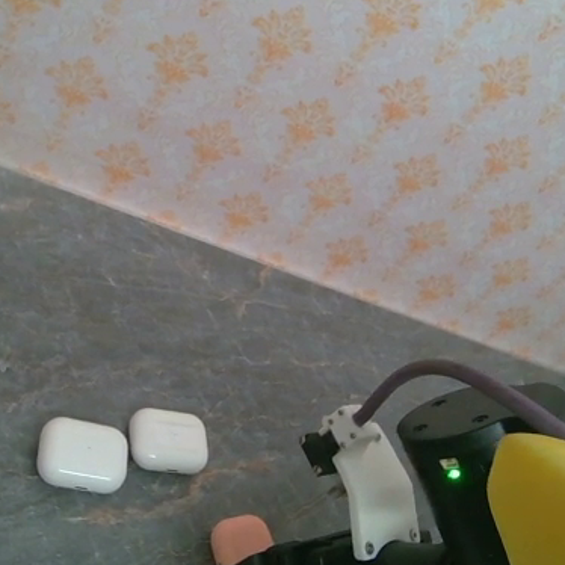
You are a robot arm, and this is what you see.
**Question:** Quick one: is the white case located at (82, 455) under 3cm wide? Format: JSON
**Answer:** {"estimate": false}

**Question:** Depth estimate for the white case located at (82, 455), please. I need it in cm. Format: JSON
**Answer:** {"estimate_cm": 38.2}

